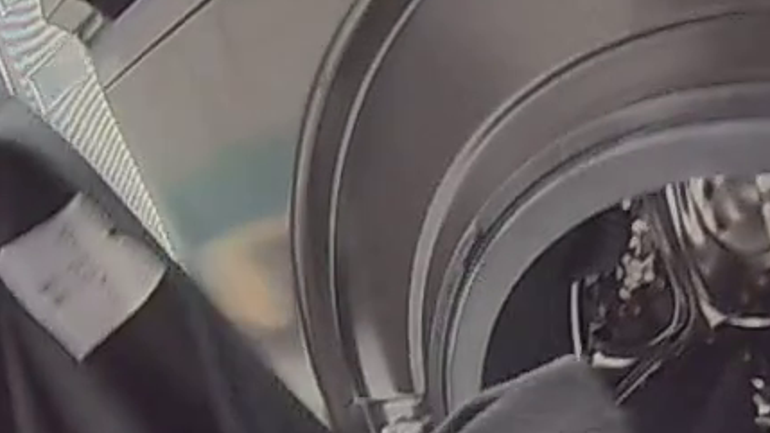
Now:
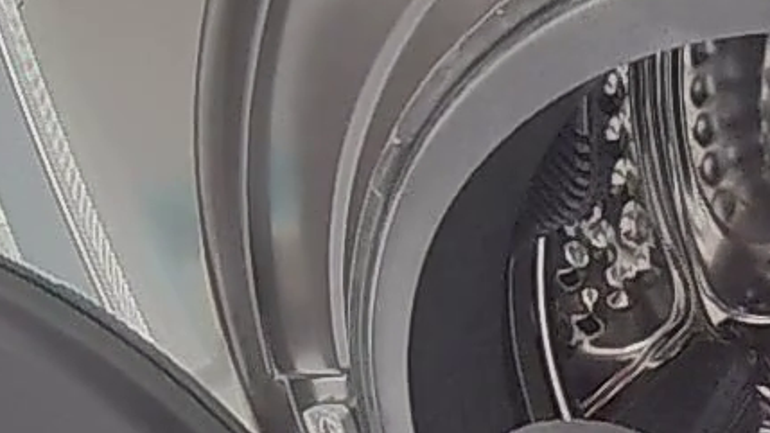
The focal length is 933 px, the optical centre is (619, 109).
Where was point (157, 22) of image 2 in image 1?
[251, 121]
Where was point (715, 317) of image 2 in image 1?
[713, 321]
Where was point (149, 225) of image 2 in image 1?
[238, 279]
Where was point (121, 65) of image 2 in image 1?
[213, 150]
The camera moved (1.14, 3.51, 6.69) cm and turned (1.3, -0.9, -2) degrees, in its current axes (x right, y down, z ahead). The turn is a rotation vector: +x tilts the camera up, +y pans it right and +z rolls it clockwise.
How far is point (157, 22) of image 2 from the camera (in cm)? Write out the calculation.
Same point in image 1: (251, 121)
Lens distortion: too large to triangulate
Estimated depth ≈ 27.6 cm
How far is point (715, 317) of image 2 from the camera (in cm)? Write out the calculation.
Same point in image 1: (713, 321)
Lens distortion: small
Corrected for the turn = (713, 321) rotated by (-1.3, 0.9, 2) degrees = (720, 347)
Disparity in y = 347 − 317 = 30 px
Pixels from centre = 347 − 109 = 238 px
Depth = (focal length × move down − pixels from centre × move ahead) / disparity = (933 × 3.51 − 238 × 6.69) / 30 = (3274.83 − 1592.22) / 30 = 1682.61 / 30 = 56.1 cm
